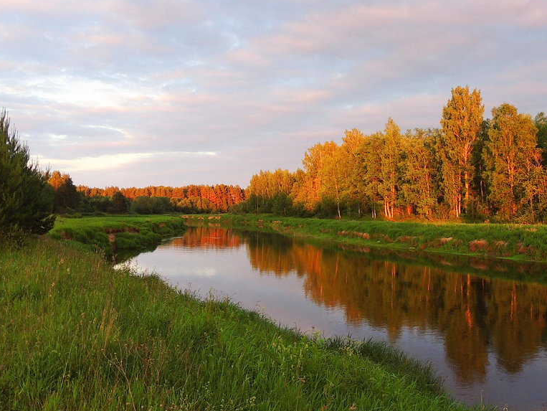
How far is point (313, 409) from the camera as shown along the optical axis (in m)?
5.39

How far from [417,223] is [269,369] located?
1716 inches

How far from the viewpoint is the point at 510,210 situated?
43435mm

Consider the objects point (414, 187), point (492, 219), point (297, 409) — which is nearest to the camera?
point (297, 409)

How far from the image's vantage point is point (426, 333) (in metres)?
14.5

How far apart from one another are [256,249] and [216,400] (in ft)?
138

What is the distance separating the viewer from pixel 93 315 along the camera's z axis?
759cm

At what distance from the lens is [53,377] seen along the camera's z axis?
529cm

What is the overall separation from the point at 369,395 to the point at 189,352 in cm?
300

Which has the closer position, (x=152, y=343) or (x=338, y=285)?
(x=152, y=343)

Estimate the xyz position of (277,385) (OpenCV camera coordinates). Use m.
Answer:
(0.07, 2.50, 5.66)

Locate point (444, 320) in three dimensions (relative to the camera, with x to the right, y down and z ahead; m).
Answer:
(7.13, 4.81, 16.07)

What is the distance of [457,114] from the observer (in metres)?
50.6

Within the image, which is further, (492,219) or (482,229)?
(492,219)

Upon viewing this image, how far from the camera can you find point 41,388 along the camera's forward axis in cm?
503

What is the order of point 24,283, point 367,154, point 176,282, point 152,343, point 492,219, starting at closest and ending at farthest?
point 152,343, point 24,283, point 176,282, point 492,219, point 367,154

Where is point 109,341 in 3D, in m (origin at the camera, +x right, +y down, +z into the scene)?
(-2.31, 1.94, 6.05)

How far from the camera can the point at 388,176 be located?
6129 cm

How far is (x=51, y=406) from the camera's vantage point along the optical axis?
15.1 ft

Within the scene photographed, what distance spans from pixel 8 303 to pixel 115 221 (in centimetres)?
4878

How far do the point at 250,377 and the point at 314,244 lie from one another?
4483 cm

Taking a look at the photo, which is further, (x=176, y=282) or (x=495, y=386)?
(x=176, y=282)

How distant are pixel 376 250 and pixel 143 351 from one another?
37017 mm
